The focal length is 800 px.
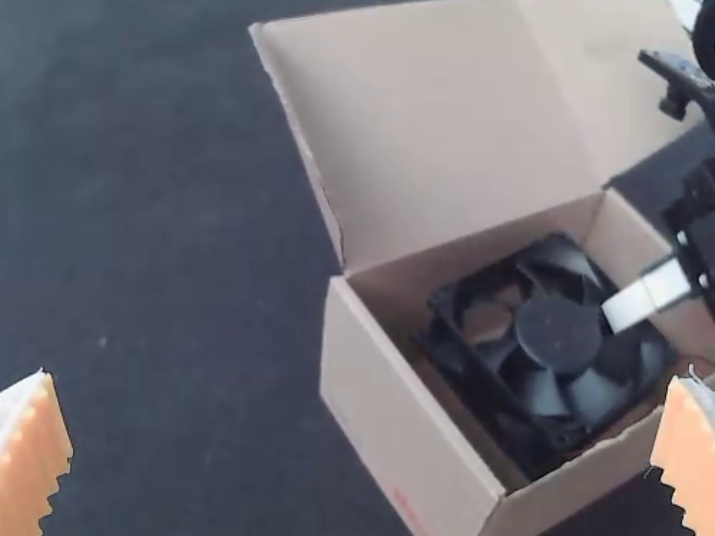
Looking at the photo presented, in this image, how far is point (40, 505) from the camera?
0.113 metres

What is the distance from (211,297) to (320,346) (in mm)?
70

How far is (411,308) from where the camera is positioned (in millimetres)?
400

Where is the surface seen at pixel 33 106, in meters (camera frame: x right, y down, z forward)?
(-0.256, -0.127, 0.565)

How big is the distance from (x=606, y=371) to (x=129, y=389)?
24.1cm

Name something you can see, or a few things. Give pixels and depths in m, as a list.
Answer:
- box (447, 151): 0.384 m

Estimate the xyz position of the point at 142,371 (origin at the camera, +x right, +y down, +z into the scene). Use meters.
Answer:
(-0.115, 0.055, 0.406)

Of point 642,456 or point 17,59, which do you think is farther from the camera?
point 17,59

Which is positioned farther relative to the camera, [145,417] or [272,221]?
[272,221]

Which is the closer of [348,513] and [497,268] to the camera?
[348,513]

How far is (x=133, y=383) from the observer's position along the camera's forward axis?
400 mm

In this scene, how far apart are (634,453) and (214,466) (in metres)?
0.203

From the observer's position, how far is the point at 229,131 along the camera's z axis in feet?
1.853

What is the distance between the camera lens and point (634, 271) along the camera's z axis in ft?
1.361

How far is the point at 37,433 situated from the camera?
0.115m

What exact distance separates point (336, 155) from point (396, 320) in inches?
3.59

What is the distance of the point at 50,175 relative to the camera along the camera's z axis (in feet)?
1.671

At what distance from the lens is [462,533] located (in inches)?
12.13
